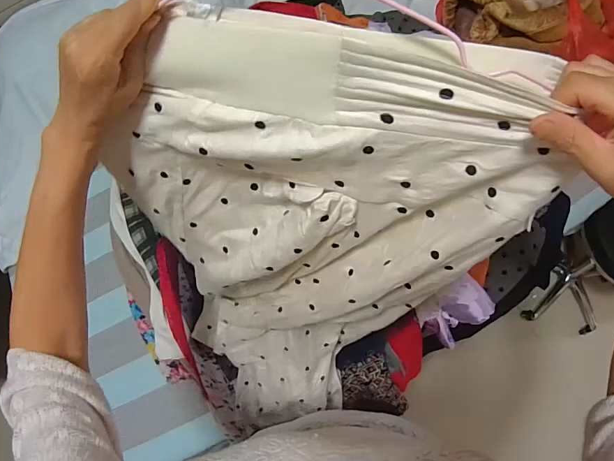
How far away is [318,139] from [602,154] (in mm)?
181

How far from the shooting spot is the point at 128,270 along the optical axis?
843mm

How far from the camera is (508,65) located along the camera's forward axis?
0.239m

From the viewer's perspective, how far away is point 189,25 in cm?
26.0

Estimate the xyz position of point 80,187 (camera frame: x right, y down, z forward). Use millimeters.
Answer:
(-177, -33, 298)

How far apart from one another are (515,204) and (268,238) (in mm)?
228

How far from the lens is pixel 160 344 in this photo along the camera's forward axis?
0.794 meters

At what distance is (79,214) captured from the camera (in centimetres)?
30.6

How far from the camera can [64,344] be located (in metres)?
0.308

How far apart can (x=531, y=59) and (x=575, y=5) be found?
26.08 inches

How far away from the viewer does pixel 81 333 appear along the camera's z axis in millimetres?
325

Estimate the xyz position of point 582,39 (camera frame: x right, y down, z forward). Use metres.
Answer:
(0.541, -0.394, 0.673)

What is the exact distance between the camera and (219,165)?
1.208ft

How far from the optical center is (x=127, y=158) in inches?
14.45

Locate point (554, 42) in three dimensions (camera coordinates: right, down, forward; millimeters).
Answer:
(474, -377, 685)
